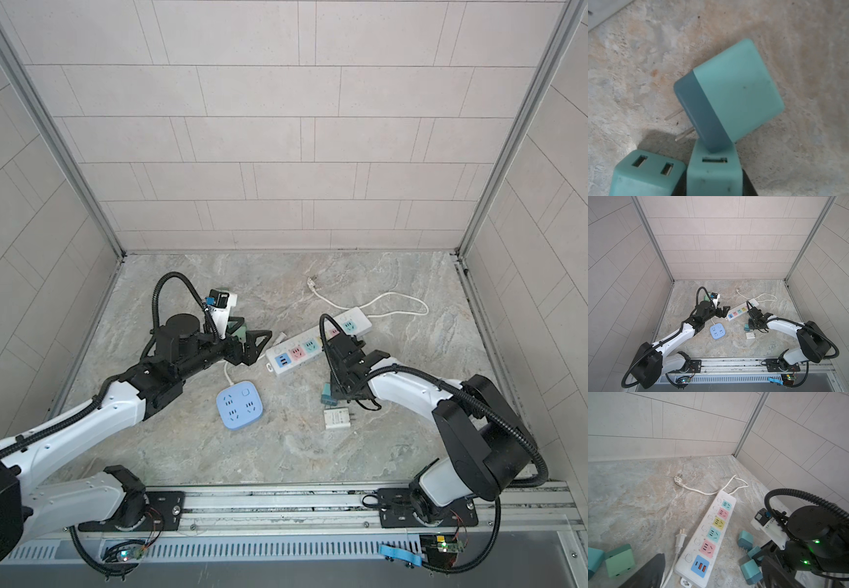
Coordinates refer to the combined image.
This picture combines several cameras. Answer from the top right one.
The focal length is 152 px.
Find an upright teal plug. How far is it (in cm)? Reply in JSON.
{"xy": [714, 181], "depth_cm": 6.7}
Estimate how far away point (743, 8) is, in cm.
10.0
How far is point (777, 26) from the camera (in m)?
0.10
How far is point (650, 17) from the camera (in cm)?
10.3
